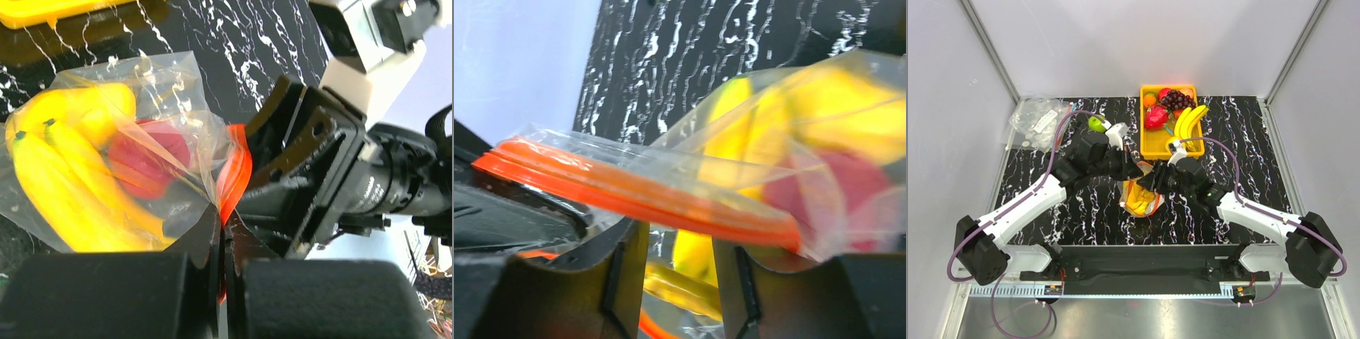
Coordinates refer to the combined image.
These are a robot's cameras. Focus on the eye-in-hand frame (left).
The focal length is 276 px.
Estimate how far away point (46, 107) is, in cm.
23.5
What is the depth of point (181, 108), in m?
0.36
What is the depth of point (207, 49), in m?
0.41
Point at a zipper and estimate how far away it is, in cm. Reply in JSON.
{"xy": [237, 166], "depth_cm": 13.6}
